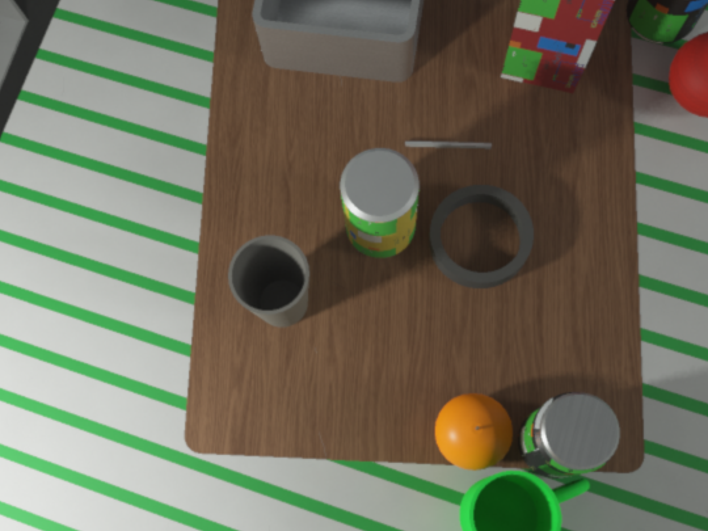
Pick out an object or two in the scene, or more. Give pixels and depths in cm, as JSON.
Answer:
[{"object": "jar", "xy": [569, 435], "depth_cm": 73.6}, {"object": "can", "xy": [379, 202], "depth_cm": 79.4}, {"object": "mug", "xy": [514, 514], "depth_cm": 84.1}]

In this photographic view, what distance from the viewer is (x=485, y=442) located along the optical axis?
0.80m

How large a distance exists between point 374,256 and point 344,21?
0.25 m

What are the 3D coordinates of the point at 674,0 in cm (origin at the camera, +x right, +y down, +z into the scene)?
(28.7, -23.7, 87.4)

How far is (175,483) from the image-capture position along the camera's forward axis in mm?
861

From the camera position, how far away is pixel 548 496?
29.69 inches

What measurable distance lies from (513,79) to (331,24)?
0.19m

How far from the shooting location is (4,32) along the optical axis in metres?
1.97

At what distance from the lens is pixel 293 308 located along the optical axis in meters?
0.80

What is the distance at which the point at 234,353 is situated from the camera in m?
0.89

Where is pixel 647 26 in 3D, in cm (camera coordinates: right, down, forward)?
(28.0, -22.8, 93.0)

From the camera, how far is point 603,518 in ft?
2.76

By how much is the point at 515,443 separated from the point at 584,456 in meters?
0.13

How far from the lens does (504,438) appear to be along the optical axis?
2.657 ft

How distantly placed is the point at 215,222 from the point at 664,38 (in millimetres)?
469
